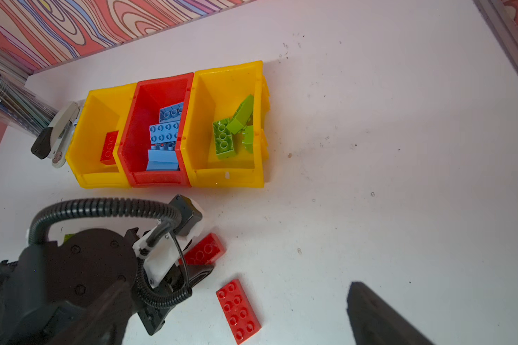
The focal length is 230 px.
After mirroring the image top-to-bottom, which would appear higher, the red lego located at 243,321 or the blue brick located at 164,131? the red lego
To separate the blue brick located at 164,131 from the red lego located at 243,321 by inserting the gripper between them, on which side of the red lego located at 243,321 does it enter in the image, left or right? left
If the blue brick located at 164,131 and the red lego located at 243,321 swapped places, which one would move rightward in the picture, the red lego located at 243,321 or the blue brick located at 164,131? the blue brick
